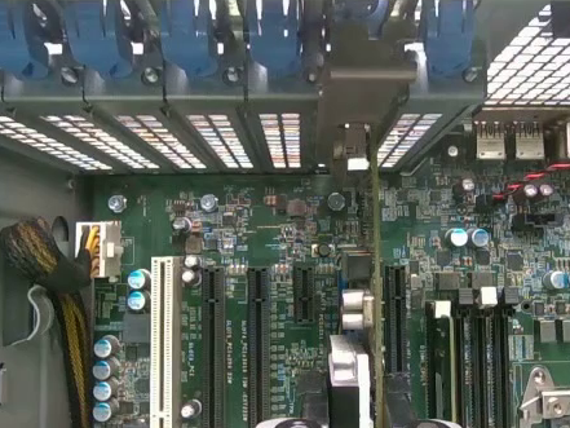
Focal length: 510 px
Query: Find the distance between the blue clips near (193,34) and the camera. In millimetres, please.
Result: ~116 mm
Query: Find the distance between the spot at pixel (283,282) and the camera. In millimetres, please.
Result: ~235 mm
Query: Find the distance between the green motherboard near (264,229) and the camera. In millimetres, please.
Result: ~237 mm
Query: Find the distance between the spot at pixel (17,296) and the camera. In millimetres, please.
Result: ~188 mm
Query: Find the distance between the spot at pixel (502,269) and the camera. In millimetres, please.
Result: ~231 mm
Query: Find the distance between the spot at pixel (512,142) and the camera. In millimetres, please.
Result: ~222 mm
